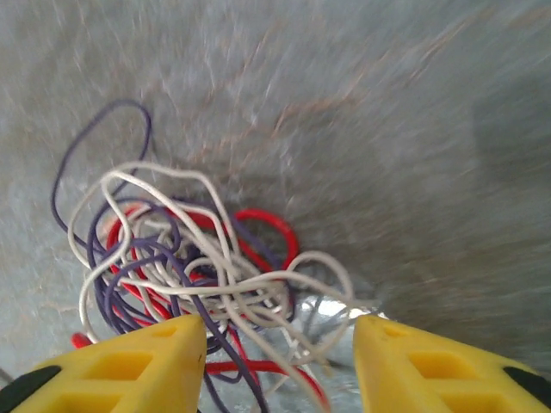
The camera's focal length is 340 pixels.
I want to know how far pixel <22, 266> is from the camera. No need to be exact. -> 28 cm
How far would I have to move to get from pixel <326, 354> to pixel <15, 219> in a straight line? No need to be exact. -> 28 cm
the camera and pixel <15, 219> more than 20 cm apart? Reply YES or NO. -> YES
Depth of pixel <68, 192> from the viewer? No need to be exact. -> 21 cm
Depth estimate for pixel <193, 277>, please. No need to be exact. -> 13 cm
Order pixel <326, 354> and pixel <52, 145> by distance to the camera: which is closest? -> pixel <326, 354>
